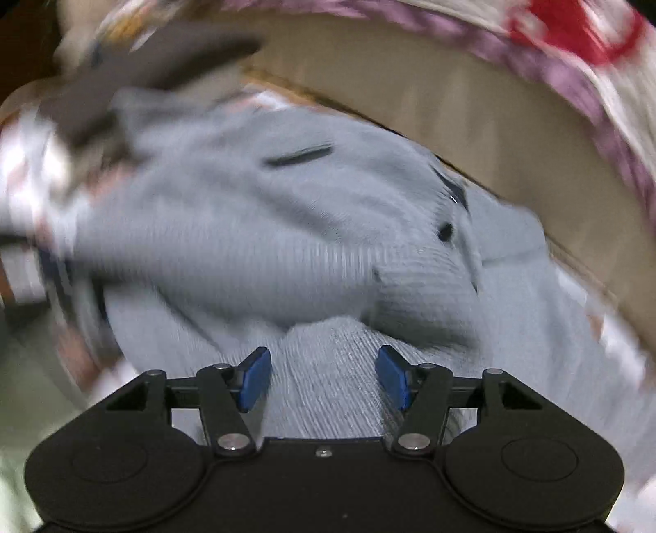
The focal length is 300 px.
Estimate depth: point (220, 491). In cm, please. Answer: 4.1 centimeters
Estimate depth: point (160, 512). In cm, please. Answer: 3.3 centimeters
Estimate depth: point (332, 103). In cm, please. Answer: 48.9 centimeters
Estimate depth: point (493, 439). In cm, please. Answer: 5.1 centimeters
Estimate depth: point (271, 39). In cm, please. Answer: 42.5 centimeters
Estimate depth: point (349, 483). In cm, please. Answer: 4.5 centimeters
